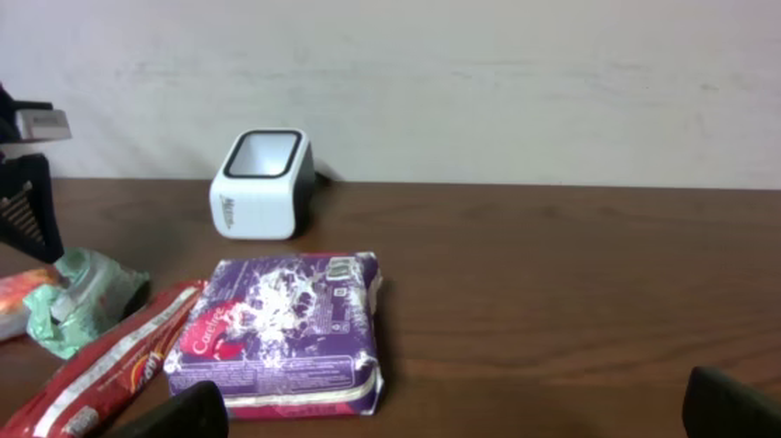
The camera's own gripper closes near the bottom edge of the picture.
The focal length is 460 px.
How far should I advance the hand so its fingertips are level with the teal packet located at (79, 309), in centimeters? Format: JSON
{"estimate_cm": 20}
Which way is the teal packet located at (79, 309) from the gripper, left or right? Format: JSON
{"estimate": "left"}
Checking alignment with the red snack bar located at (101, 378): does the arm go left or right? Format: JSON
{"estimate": "left"}
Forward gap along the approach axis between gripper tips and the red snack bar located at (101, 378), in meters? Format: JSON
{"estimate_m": 0.16}
